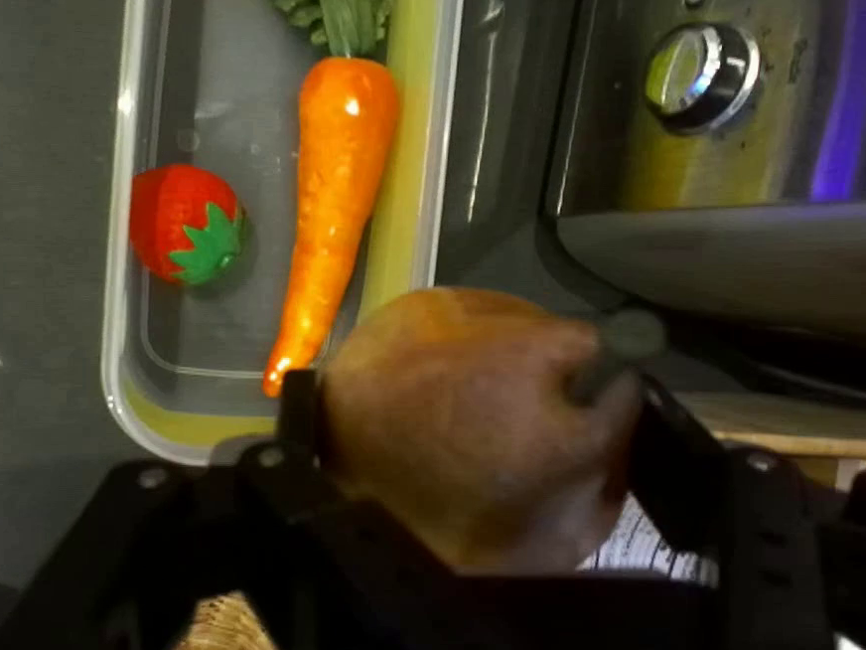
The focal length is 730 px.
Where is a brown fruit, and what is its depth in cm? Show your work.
Pixel: (470, 473)
Opposite edges: (323, 405), (627, 457)
Apparent size = √((627 - 323)² + (457 - 405)²) = 308 px
Real size ≈ 5.7 cm
Depth = focal length × real size / apparent size = 730 × 5.7 / 308 = 13.5 cm
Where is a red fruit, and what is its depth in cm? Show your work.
Pixel: (167, 211)
Opposite edges: (187, 165), (187, 286)
Apparent size = 286 - 165 = 121 px
Real size ≈ 4.4 cm
Depth = focal length × real size / apparent size = 730 × 4.4 / 121 = 26.5 cm
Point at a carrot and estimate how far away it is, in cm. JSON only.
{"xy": [339, 164], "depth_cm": 28.0}
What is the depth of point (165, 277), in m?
0.273
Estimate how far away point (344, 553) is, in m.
0.091
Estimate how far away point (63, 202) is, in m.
0.287
